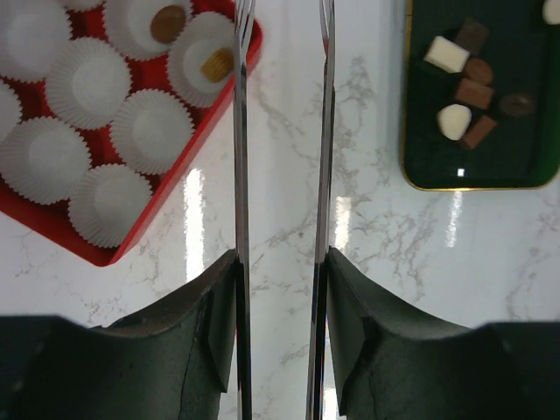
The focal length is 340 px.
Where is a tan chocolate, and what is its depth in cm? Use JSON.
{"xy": [216, 64], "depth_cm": 30.4}
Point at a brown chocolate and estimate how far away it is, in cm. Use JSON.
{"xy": [167, 23], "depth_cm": 29.6}
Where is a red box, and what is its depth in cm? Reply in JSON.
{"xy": [52, 220], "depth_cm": 31.1}
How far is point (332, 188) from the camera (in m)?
0.365
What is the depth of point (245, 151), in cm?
34.6
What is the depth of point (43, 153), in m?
0.302
